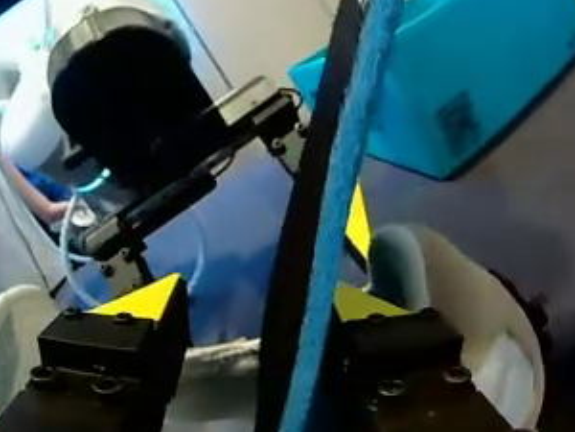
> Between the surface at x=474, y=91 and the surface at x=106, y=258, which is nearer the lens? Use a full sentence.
Between the surface at x=474, y=91 and the surface at x=106, y=258, the nearer to the camera turns out to be the surface at x=106, y=258.
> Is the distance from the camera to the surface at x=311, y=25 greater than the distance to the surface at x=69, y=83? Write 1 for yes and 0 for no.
1
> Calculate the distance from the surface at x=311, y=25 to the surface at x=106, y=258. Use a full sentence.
The surface at x=106, y=258 lies at a distance from the surface at x=311, y=25 of about 195.5 centimetres.
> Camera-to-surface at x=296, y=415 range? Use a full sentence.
From the viewpoint of this photo, the surface at x=296, y=415 is 8.1 centimetres away.
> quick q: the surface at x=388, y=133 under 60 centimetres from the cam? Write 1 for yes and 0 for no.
1
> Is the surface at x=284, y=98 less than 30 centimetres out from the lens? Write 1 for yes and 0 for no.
1
